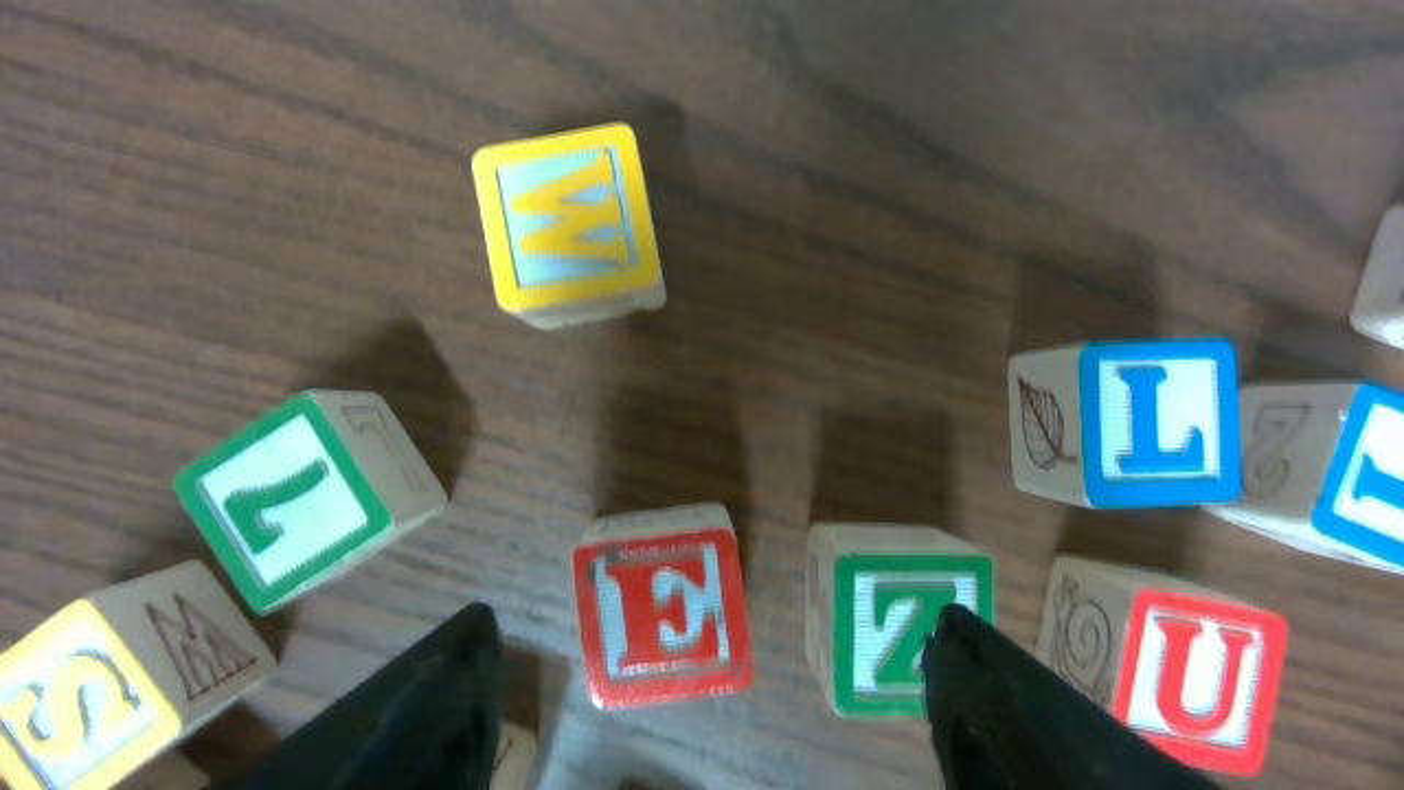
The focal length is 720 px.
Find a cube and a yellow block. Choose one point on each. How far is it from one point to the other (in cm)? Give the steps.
Cube: pixel (661, 591), depth ~ 12.7 cm
Yellow block: pixel (91, 720), depth ~ 12.5 cm
Offset across the image ~ 10.3 cm
Depth offset = 12.7 - 12.5 = 0.2 cm
Total distance = sqrt(offset across the image**2 + depth offset**2) = sqrt(10.3**2 + 0.2**2) = 10.3 cm
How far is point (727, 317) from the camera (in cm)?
15.9
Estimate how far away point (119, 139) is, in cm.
15.6
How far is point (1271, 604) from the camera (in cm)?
16.1
